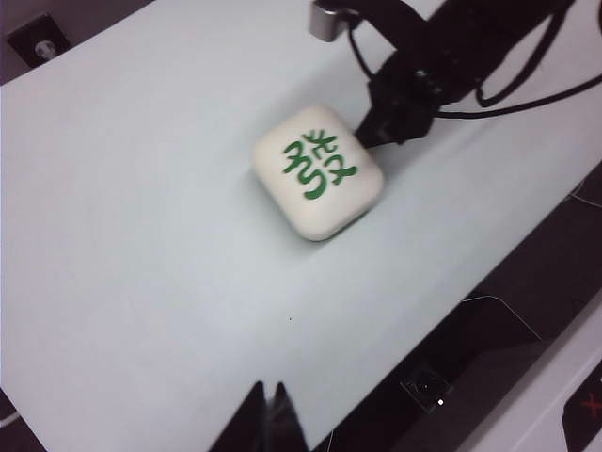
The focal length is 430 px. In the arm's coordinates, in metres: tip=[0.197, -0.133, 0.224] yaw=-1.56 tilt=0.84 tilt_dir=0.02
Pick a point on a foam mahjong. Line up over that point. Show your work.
Foam mahjong: pixel (317, 170)
Spot straight below the gripper: (299, 380)
Gap right in the picture ≈ 0.012 m
Gap up in the picture ≈ 0.173 m
Picture right, in the arm's axes = (cos(yaw), sin(yaw)) = (cos(-1.56), sin(-1.56)) = (0.011, -1.000)
Picture up, in the arm's axes = (-sin(yaw), cos(yaw)) = (1.000, 0.011)
Move = gap right × picture right + gap up × picture up = 0.012 × (0.011, -1.000) + 0.173 × (1.000, 0.011) = (0.173, -0.010) m
New position = tip + move = (0.197, -0.133) + (0.173, -0.010) = (0.370, -0.143) m
Distance to move = √(0.173² + (-0.010)²) = 0.173 m
Lined up already (within 0.02 m)? 0.173 ≥ 0.02, so no
